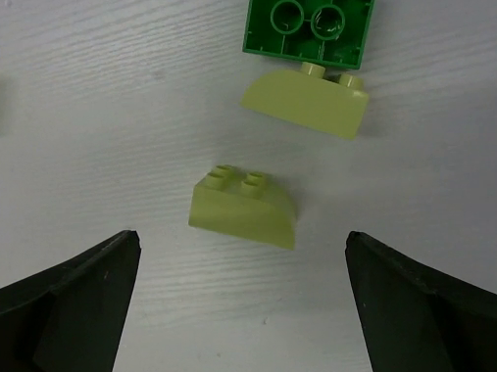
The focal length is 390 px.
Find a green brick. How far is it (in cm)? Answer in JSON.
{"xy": [306, 17], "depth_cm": 15.6}
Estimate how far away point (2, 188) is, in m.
0.22
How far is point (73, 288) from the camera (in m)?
0.10
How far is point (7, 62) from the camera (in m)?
0.20
